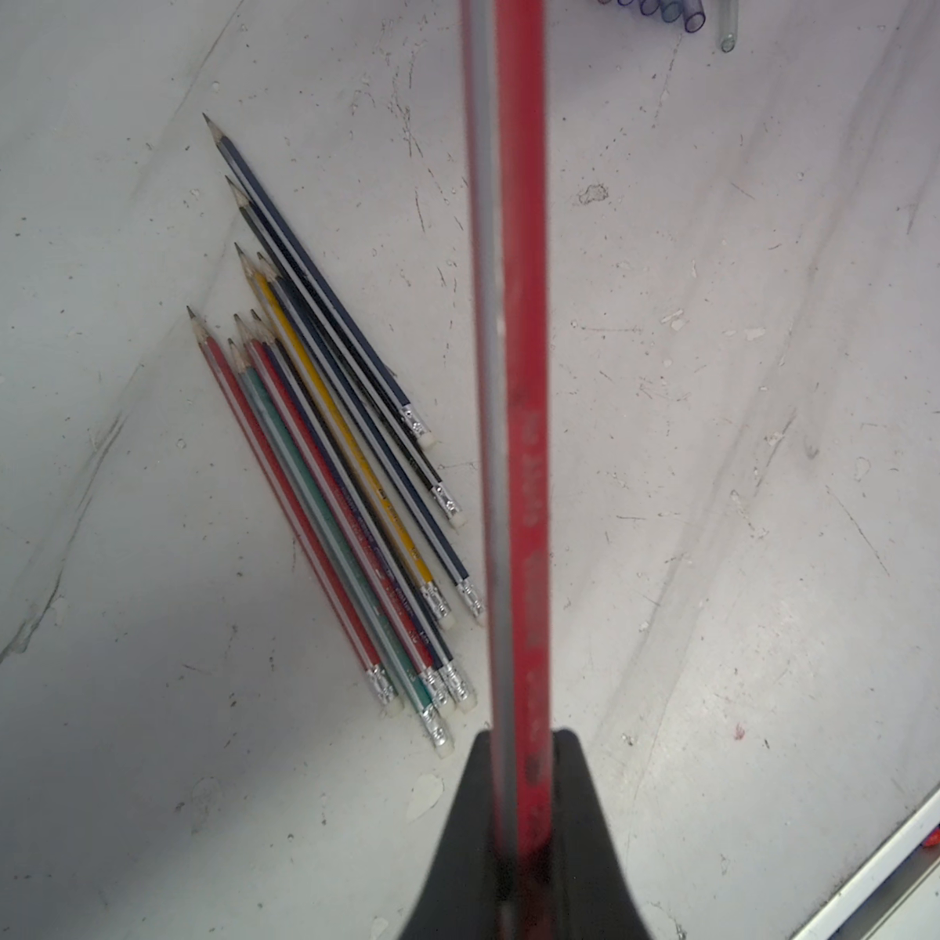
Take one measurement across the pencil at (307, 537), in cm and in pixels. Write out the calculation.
True size ≈ 18.6 cm
Edge pixels: (192, 310), (393, 706)
Apparent size = sqrt((393 - 192)^2 + (706 - 310)^2) = 444 px
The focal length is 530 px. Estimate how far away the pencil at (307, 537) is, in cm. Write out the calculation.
Distance = focal length * true size / apparent size = 530 * 18.6 / 444 = 22.2 cm
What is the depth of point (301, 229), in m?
0.247
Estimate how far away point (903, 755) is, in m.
0.218
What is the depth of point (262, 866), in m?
0.203
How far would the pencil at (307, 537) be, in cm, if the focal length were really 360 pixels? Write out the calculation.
Distance = focal length * true size / apparent size = 360 * 18.6 / 444 = 15.1 cm
